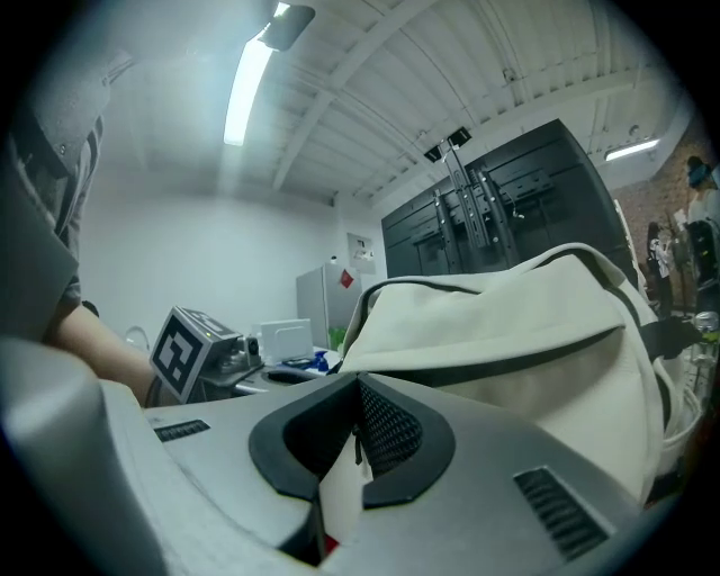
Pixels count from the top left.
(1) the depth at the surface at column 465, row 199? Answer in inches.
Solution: approximately 23.6in
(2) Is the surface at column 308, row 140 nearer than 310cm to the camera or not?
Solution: yes
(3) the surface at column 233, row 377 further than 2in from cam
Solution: yes
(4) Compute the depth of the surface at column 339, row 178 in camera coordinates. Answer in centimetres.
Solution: approximately 227.4cm
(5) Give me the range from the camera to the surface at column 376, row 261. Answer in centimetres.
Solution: approximately 267.9cm
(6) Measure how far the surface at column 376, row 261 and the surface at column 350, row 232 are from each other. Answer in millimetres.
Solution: approximately 612mm
